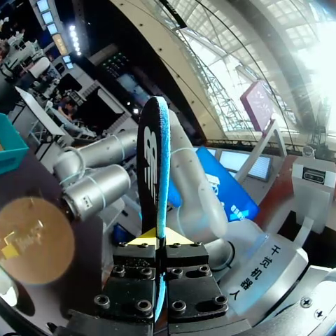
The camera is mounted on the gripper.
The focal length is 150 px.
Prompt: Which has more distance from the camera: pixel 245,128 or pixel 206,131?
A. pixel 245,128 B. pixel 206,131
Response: B. pixel 206,131

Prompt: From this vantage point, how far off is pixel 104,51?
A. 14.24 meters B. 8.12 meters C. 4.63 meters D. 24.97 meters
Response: C. 4.63 meters

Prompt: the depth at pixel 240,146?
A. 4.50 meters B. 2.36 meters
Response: A. 4.50 meters

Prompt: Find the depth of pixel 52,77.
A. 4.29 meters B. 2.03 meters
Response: A. 4.29 meters

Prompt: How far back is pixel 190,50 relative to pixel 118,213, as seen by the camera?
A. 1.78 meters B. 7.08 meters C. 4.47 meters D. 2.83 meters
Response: D. 2.83 meters

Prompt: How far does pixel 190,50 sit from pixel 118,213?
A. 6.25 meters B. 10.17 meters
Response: A. 6.25 meters

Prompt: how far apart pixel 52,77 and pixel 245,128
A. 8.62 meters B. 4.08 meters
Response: A. 8.62 meters

